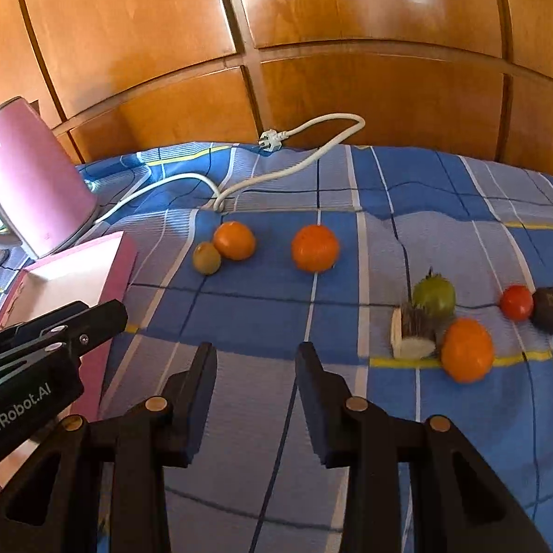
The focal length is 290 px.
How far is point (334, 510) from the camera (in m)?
0.107
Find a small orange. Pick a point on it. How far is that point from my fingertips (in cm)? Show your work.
Where the fingertips would meet: pixel (257, 351), depth ≈ 12.9 cm
Small orange: pixel (313, 245), depth ≈ 21.5 cm
Ahead = object depth - fingertip depth = 21.5 - 12.9 = 8.6 cm
Right of the fingertips ≈ 4.4 cm
Down from the fingertips ≈ -5.8 cm
Distance = √(ahead² + right² + down²) = √(8.6² + 4.4² + (-5.8)²) = 11.3 cm
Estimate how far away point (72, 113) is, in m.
0.401
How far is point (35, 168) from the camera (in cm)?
27.4
